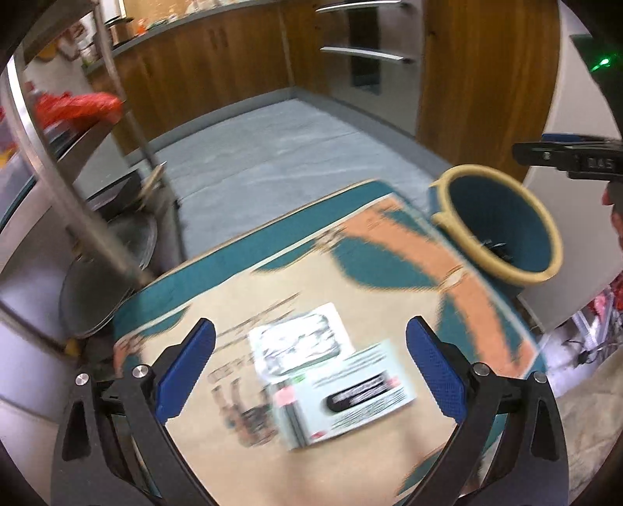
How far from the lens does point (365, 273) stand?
28.9 centimetres

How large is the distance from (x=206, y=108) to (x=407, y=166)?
1.222m

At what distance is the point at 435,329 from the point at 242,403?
225 mm

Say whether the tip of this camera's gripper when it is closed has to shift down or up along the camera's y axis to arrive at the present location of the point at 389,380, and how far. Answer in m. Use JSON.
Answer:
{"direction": "down", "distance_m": 0.083}

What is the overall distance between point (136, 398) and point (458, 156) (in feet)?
2.673

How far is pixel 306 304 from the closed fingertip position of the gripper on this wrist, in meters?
0.146

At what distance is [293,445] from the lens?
0.166 meters

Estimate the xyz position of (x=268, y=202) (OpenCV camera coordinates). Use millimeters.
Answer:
(-128, -167, 744)

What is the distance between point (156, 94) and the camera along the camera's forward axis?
955 mm

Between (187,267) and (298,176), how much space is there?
1.955 ft

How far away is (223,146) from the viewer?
1059 millimetres

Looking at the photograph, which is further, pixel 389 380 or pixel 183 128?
pixel 183 128

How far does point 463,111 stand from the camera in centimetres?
47.4

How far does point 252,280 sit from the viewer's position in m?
0.301

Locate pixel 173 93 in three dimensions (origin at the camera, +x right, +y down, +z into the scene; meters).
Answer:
(-0.799, -0.958, 1.010)

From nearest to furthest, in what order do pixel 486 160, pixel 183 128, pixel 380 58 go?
1. pixel 486 160
2. pixel 380 58
3. pixel 183 128

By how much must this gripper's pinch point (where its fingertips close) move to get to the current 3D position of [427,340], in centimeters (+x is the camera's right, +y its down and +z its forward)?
(5.0, 0.1, -4.3)

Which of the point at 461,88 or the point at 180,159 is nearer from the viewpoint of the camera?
the point at 461,88

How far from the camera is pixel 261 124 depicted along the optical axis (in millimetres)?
1169

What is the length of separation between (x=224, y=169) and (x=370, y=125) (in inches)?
25.59

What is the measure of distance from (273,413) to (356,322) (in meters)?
0.134

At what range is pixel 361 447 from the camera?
0.172 metres

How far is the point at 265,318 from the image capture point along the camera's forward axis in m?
0.270

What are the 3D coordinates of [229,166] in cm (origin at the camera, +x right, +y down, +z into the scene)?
(-33.2, -37.5, 92.5)

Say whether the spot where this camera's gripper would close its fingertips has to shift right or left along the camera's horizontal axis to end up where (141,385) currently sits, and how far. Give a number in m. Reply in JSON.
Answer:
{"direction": "left", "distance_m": 0.054}

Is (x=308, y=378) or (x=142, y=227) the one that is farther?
(x=142, y=227)

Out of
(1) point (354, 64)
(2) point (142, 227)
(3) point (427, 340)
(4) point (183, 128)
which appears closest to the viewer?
(3) point (427, 340)
